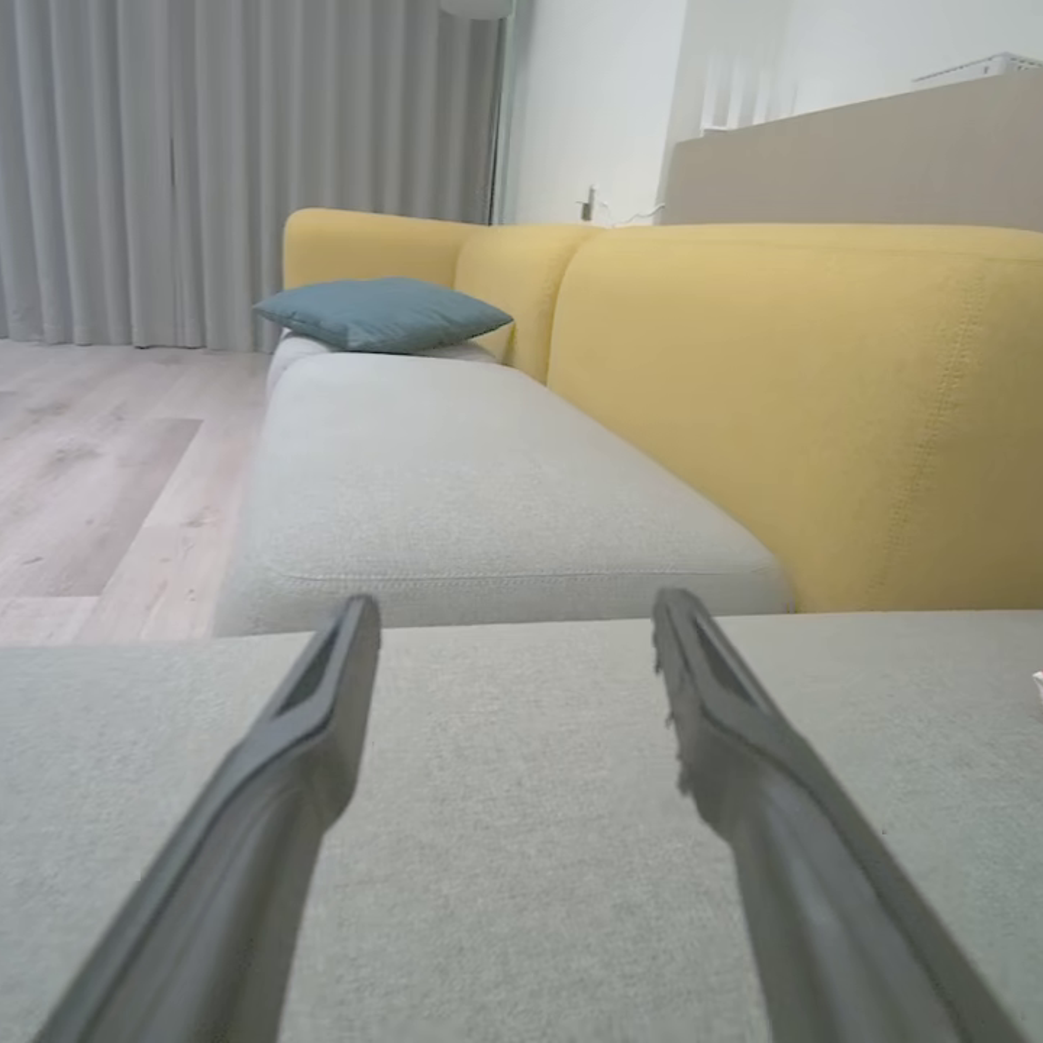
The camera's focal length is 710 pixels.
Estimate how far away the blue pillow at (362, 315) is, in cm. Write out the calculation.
Real span: about 62.0 cm
Endpoints: (262, 315), (510, 315)
Span in pixels = 510 - 262 = 248 px
Depth = focal length * real span / span in pixels = 710 * 62.0 / 248 = 177.5 cm
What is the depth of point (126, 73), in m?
2.926
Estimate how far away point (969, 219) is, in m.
0.931
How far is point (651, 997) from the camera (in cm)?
23.2
